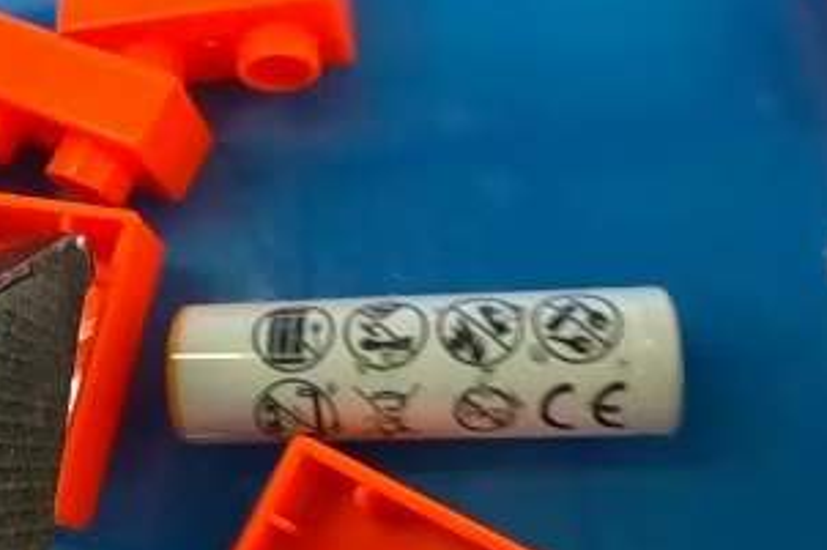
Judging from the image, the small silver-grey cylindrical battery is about 2 inches long.
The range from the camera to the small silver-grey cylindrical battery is 4 inches.
